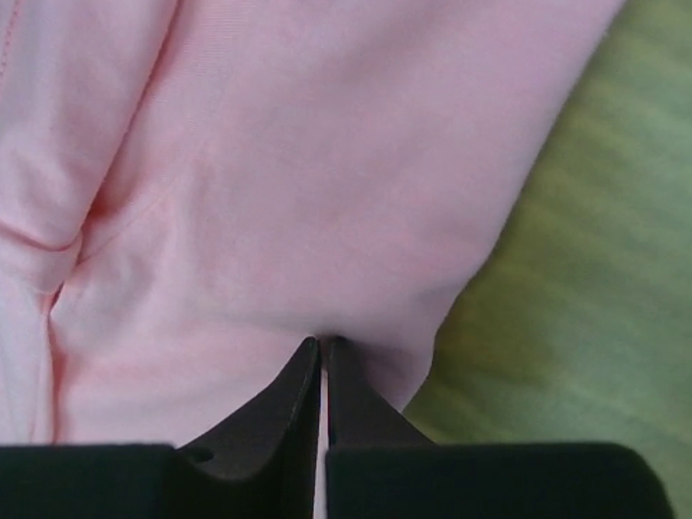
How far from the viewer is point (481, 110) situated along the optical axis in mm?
119

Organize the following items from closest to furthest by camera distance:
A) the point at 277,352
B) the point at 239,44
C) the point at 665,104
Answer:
the point at 665,104
the point at 239,44
the point at 277,352

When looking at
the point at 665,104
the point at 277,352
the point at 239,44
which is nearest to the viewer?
the point at 665,104

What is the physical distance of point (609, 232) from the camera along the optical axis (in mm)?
120

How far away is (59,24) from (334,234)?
3.29 inches

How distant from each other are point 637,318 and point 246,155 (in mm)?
99

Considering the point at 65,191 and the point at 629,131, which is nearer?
the point at 629,131

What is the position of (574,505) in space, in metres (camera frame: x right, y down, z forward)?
(0.013, 0.014, 0.031)

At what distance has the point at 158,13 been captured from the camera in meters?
0.131

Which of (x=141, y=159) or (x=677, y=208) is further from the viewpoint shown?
(x=141, y=159)

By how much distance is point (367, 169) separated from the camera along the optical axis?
0.430 feet

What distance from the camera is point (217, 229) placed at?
14.5 cm

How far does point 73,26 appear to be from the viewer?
0.135 metres

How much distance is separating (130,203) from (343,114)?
0.217ft

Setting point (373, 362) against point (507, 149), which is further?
point (373, 362)

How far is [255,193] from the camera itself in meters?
0.140

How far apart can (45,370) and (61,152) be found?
7.4cm

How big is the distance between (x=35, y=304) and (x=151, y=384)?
4.3cm

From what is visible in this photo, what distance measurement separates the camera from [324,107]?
12.9 cm

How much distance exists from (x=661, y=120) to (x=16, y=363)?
19.6cm

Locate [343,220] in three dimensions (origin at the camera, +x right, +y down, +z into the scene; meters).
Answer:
(-0.001, -0.009, 0.136)

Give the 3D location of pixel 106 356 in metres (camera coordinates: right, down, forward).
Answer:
(-0.075, 0.030, 0.171)

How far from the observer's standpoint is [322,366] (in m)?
0.132
